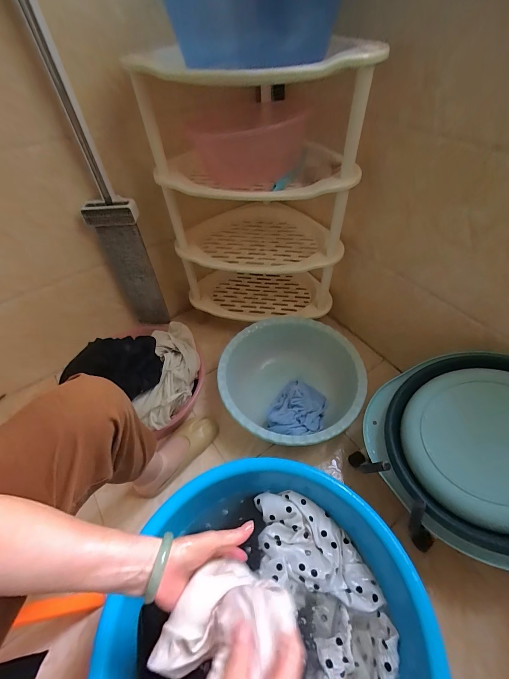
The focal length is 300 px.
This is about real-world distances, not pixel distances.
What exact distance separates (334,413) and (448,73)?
29.51 inches

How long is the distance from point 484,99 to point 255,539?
0.882 metres

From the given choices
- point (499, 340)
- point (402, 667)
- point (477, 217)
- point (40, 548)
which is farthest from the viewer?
point (499, 340)

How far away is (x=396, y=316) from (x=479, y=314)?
21.8 centimetres

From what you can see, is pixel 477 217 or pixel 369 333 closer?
pixel 477 217

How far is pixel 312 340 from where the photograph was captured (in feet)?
2.778

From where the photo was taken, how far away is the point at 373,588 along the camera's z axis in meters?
0.516

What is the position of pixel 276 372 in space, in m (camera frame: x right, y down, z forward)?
(0.066, 0.099, 0.890)

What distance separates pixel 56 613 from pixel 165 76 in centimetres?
94.6

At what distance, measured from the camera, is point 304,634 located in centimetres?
49.1

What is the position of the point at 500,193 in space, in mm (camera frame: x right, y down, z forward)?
(433, -256, 520)

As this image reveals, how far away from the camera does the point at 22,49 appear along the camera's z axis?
477mm

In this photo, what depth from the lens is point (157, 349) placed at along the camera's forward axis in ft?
2.323

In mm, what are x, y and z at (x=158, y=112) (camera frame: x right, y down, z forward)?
(-202, -479, 623)

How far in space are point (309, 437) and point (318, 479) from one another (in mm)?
102

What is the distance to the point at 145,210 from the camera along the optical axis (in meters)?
0.756

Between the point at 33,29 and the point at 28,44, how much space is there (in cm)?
2.2

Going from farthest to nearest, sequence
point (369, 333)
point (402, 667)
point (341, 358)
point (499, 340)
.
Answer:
point (369, 333) > point (341, 358) > point (499, 340) > point (402, 667)

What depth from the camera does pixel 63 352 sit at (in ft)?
2.861

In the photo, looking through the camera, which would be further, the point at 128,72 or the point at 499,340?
the point at 499,340

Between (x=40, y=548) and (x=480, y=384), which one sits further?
(x=480, y=384)

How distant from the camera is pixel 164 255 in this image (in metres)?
0.894

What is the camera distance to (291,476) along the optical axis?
22.83 inches
